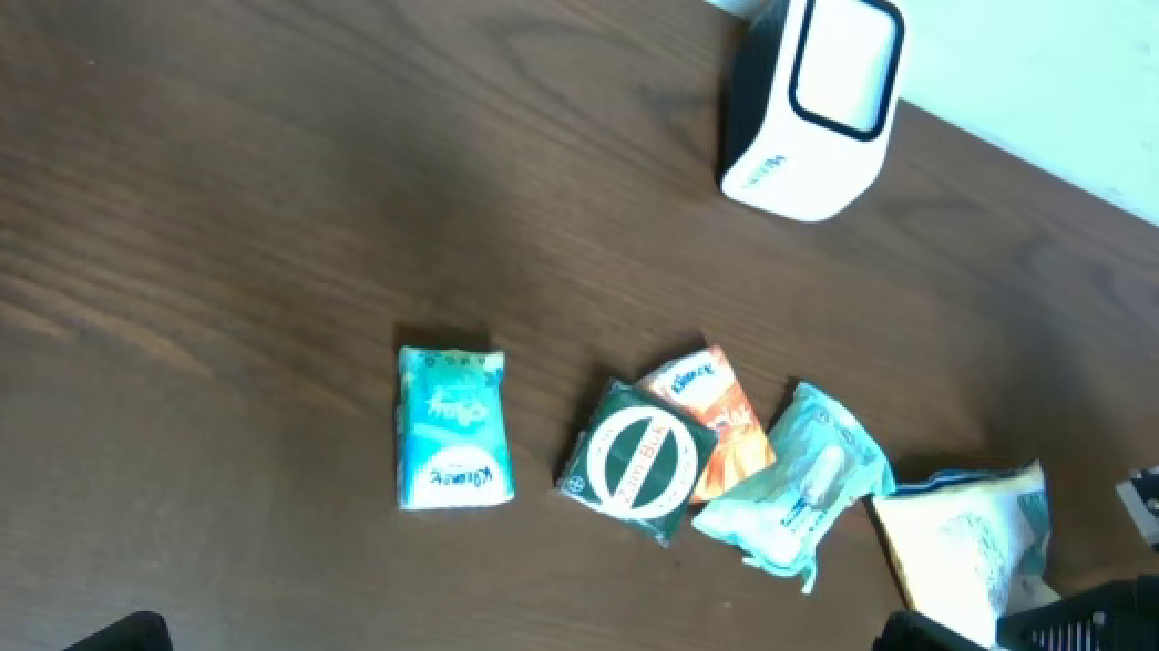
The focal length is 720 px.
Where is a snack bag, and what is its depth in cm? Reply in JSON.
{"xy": [455, 457], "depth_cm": 33.0}
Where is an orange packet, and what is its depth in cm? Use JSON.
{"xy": [696, 384], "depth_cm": 38.9}
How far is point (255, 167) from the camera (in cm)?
36.2
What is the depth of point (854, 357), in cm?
47.4
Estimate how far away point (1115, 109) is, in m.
0.53
